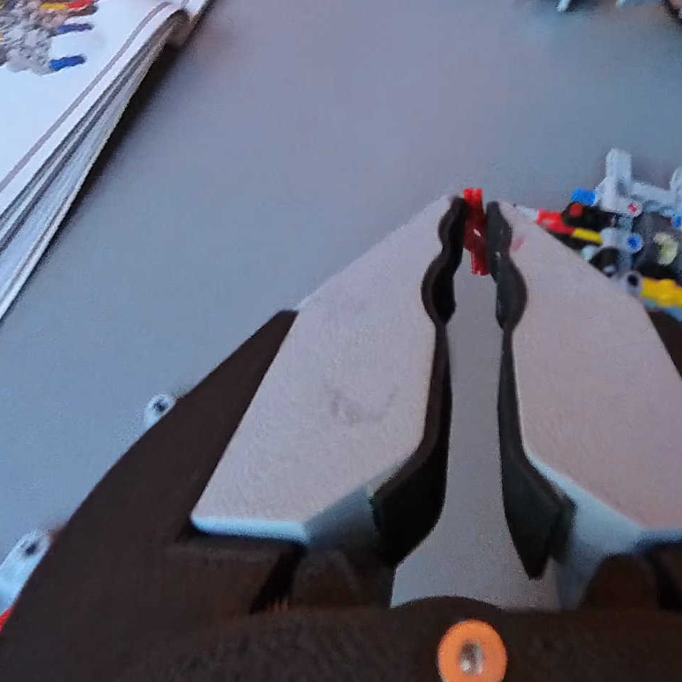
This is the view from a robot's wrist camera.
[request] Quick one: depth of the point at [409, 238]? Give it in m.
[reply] 0.112
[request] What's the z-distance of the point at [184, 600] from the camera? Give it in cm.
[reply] 6.7
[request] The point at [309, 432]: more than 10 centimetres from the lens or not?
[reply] No
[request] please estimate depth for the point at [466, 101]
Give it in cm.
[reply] 24.7
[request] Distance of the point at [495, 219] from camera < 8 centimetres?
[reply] No
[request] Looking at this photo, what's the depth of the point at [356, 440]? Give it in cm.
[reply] 7.8
